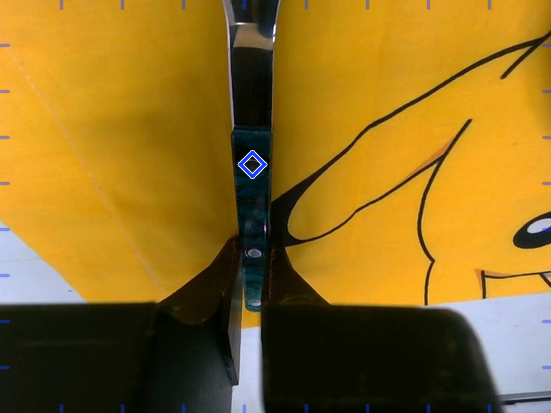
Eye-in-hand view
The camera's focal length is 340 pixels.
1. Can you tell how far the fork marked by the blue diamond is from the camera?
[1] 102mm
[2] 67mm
1
